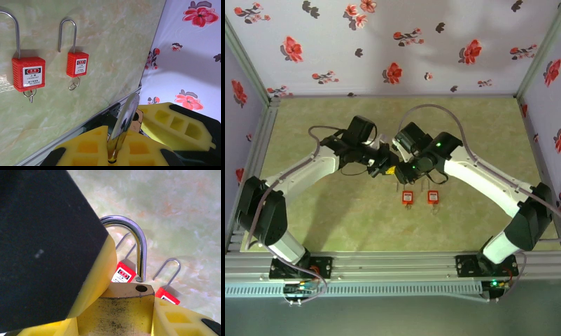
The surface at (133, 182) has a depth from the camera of 25.7 centimeters.
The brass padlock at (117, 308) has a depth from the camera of 7.4 centimeters.
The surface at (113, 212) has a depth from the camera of 26.3 centimeters.
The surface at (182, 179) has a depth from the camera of 24.9 centimeters.
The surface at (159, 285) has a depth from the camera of 26.2 centimeters.
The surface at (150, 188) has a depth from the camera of 25.5 centimeters.
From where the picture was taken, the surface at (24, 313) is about 3.9 centimeters away.
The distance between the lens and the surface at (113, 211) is 26.3 centimeters.
